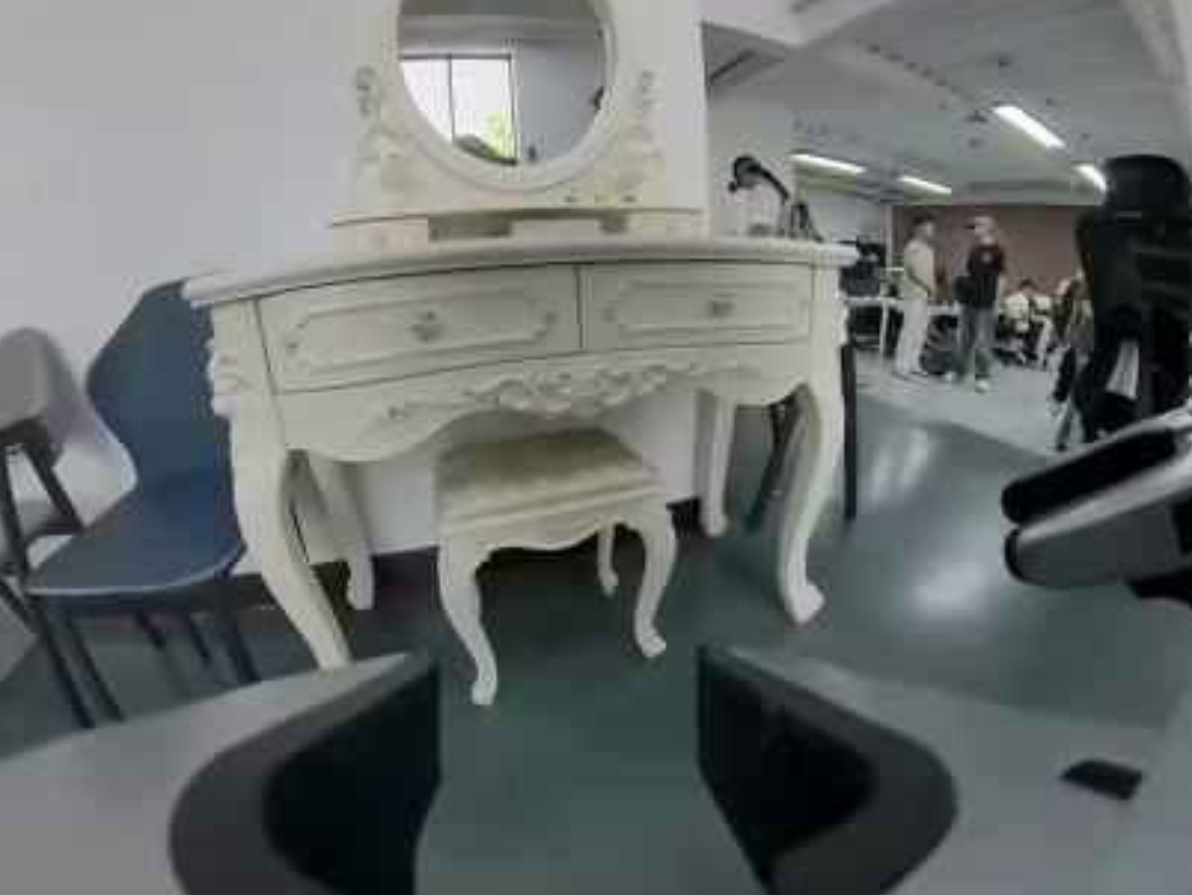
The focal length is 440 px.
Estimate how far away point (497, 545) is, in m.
0.613
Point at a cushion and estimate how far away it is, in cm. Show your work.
Pixel: (554, 471)
Endpoints: (439, 491), (636, 458)
Apparent size = √((636 − 439)² + (491 − 458)²) = 200 px
Real size ≈ 29.9 cm
Distance from the camera = focal length × real size / apparent size = 440 × 29.9 / 200 = 65.8 cm
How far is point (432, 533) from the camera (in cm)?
101.4
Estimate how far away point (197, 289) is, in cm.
39.0
